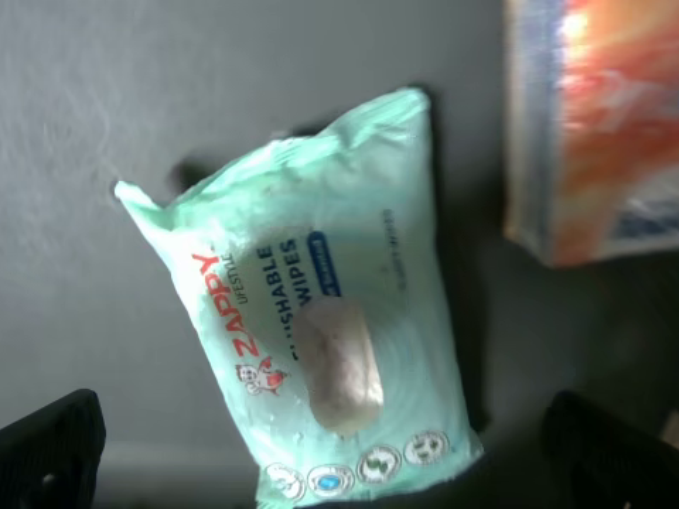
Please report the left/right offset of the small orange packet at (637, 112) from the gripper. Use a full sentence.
Measured left/right from the fingertips, the small orange packet at (637, 112) sits 7.4 cm right.
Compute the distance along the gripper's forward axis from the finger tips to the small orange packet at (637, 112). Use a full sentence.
Depth-wise, along the approach, the small orange packet at (637, 112) lies in front of the fingers by 3.7 cm.
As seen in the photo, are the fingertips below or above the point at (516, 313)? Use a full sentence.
The fingertips appear below the point at (516, 313) in the photo.
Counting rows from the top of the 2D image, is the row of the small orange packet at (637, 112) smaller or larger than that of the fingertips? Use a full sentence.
The row number is smaller for the small orange packet at (637, 112).
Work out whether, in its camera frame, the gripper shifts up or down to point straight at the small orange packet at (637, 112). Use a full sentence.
In the camera picture, the jaws need to travel toward the small orange packet at (637, 112) by going up.
